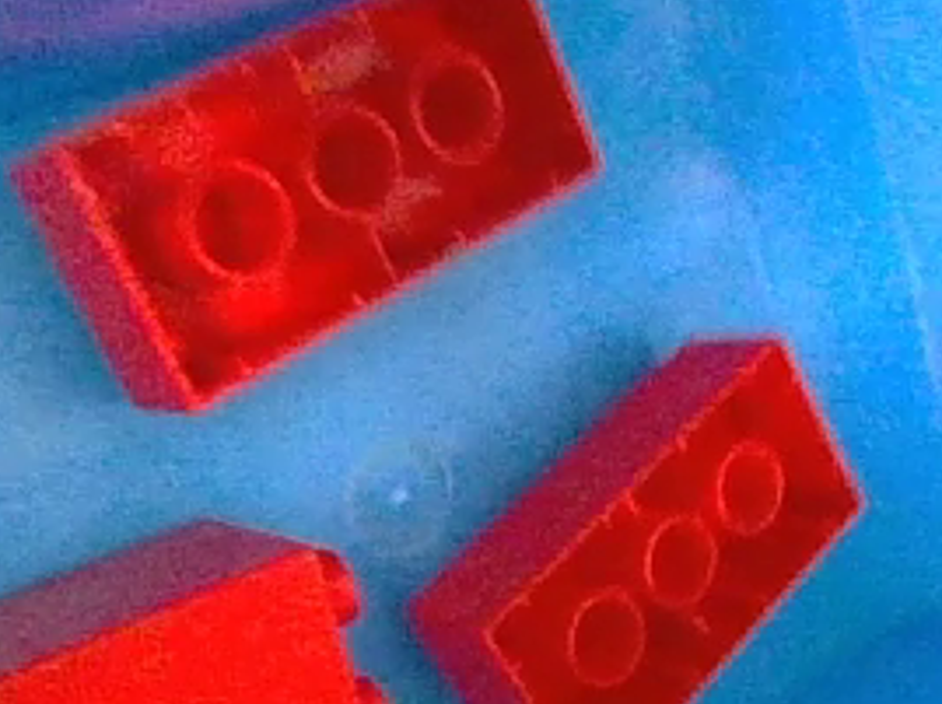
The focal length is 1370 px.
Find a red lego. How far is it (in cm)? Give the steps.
Position in the image: (607, 597)
Edge pixels: (558, 467), (736, 645)
Size in pixels = sqrt((736 - 558)^2 + (645 - 467)^2) = 252 px
Physical size: about 3.5 cm
Depth = focal length * physical size / size in pixels = 1370 * 3.5 / 252 = 19.0 cm
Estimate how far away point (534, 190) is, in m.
0.172
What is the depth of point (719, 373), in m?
0.194
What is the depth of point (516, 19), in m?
0.166
